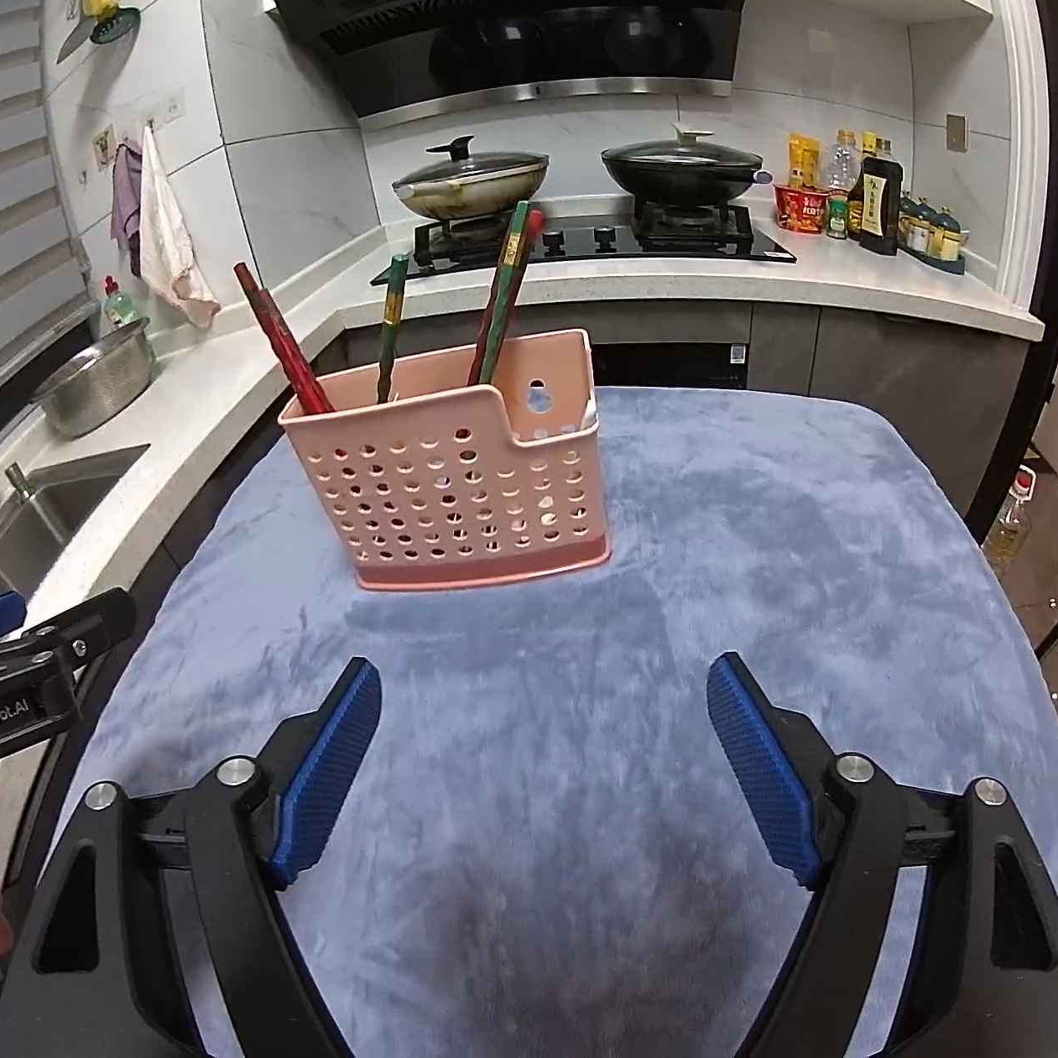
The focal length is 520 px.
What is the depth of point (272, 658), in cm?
32.0
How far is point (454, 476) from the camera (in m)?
0.29
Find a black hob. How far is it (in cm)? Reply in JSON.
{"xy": [655, 230], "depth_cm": 87.0}
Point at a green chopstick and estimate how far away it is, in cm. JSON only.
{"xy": [398, 260], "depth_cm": 21.7}
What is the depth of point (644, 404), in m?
0.50
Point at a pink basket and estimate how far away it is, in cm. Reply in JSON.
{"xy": [450, 484], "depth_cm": 29.8}
